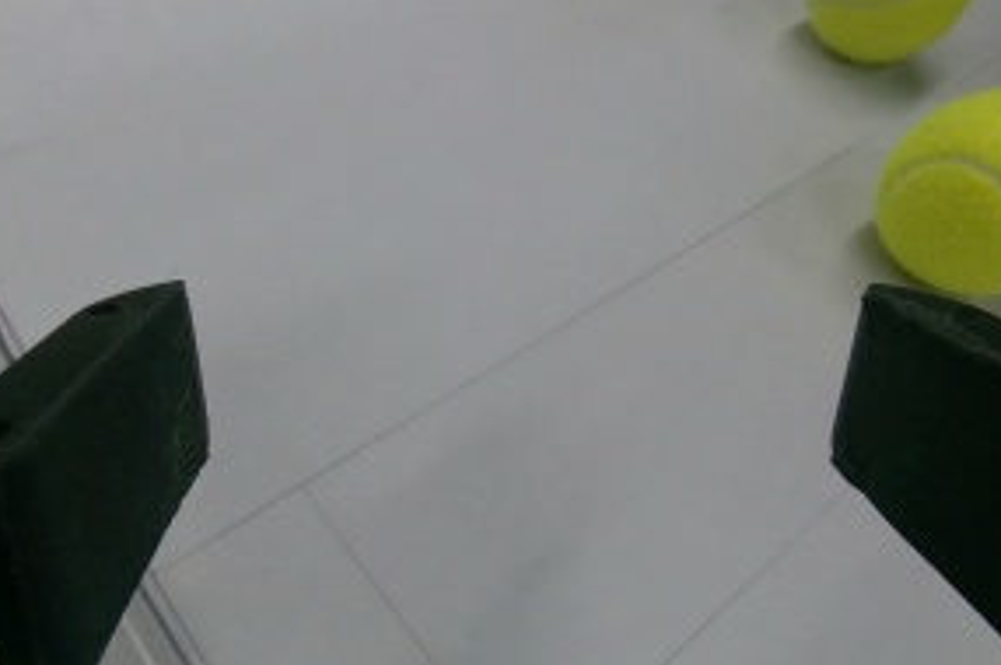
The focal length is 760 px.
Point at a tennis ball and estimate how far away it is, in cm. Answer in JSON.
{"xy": [999, 180], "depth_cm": 22.4}
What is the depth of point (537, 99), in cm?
30.4
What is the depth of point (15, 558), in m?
0.07
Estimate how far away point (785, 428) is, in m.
0.23
